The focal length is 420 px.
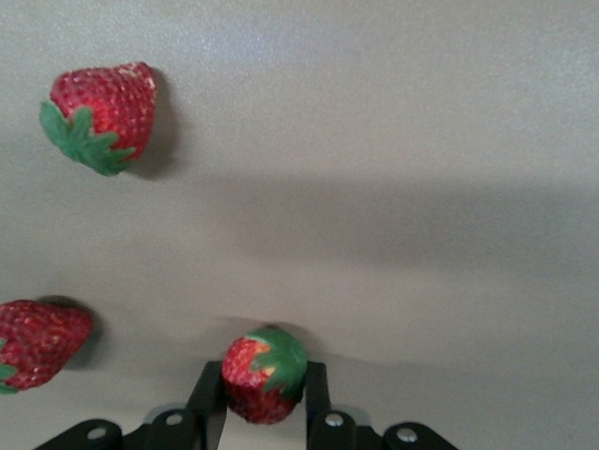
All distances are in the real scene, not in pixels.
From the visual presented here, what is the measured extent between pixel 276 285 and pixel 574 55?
124 millimetres

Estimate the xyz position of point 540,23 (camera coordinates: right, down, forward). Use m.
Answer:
(0.075, -0.063, 0.132)

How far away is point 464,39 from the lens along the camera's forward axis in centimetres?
13.4

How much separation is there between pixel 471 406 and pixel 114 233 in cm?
15.2

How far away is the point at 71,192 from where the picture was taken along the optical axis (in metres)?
0.151

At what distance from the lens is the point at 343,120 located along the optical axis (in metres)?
0.141

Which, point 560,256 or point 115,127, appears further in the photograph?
point 560,256

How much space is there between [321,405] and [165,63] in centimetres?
12.0

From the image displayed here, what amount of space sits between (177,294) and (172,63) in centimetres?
8.2

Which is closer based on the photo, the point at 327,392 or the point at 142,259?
the point at 327,392

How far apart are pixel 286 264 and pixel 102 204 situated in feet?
0.230

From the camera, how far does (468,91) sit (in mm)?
138

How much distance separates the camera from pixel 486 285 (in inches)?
5.99

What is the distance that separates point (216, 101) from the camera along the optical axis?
14.2 cm

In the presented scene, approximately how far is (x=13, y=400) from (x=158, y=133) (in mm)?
130

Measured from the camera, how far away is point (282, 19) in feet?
0.444

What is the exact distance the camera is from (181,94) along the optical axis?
14.2cm

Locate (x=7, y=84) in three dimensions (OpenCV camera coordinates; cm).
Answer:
(-10.0, -4.8, 14.3)

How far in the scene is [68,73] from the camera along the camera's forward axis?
0.400 ft

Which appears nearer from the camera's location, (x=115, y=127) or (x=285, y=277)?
(x=115, y=127)

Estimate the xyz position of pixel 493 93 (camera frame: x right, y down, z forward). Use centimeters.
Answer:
(6.3, -4.3, 13.8)
